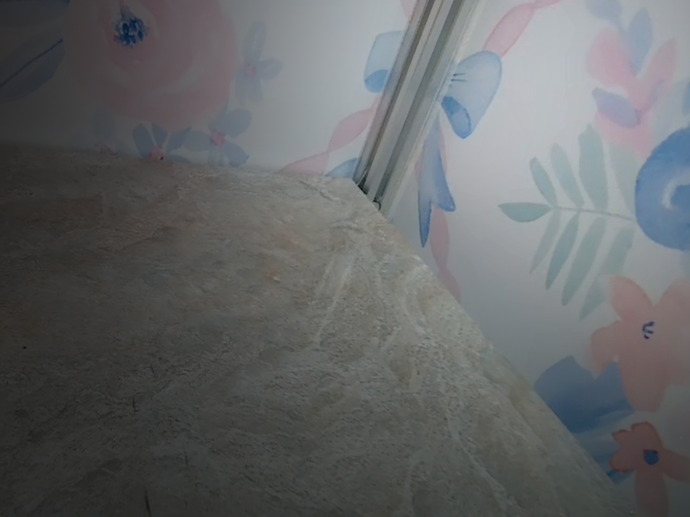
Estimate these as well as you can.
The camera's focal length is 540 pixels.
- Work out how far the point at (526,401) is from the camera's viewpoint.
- Around 13.3 in.
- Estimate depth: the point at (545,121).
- The depth is 17.0 in.
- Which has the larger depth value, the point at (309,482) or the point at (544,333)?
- The point at (544,333).
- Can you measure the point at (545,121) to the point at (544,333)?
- ~5.4 in
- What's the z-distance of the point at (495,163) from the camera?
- Somewhere near 18.5 in.
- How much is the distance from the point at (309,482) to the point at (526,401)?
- I'd say 6.1 in.
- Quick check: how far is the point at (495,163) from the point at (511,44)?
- Close to 3.2 in.
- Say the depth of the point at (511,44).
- Somewhere near 18.3 in.
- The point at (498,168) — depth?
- That's 18.3 in.
